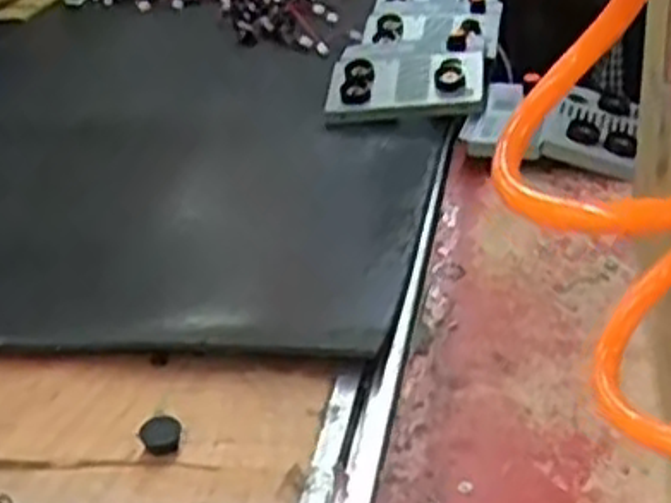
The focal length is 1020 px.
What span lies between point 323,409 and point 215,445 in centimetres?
6.7

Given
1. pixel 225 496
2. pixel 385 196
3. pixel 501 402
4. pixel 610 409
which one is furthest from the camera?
pixel 385 196

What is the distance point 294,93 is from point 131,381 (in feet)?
1.648

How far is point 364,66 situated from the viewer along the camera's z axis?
933 millimetres

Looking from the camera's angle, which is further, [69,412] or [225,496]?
[69,412]

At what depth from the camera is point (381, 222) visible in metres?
0.779

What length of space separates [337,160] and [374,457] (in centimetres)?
32.9

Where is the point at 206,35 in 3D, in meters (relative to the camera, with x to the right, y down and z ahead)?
(-0.152, -0.257, 1.219)

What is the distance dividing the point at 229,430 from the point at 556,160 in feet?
1.234

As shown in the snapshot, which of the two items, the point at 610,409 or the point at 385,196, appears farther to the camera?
the point at 385,196

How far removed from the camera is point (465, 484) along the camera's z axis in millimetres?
558

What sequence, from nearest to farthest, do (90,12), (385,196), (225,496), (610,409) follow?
(610,409) < (225,496) < (385,196) < (90,12)

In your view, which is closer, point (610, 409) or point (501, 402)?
point (610, 409)

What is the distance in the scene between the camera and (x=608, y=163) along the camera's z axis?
82.7 cm

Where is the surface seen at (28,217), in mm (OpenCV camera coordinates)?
(-241, -27, 814)

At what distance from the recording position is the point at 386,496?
55.7 centimetres

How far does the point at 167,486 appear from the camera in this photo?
57.7cm

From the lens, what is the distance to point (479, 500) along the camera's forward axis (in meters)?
0.552

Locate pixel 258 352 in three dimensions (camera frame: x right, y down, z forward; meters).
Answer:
(-0.049, 0.065, 0.657)

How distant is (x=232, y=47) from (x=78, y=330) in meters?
0.563

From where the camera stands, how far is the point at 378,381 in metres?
0.634

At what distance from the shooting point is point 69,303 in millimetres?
716

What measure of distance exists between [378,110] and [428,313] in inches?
10.73
